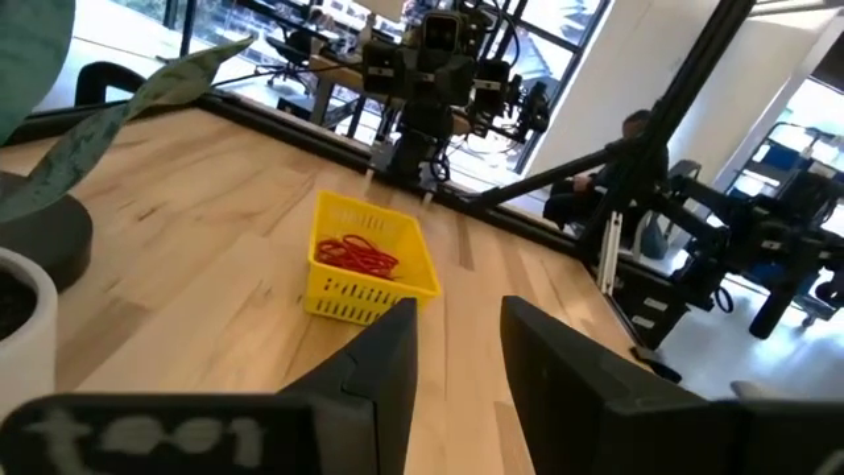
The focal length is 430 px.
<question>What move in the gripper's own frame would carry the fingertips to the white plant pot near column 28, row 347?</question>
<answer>Left: 0.171 m, down: 0.044 m, forward: 0.050 m</answer>
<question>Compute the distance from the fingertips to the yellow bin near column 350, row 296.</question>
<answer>0.252 m</answer>
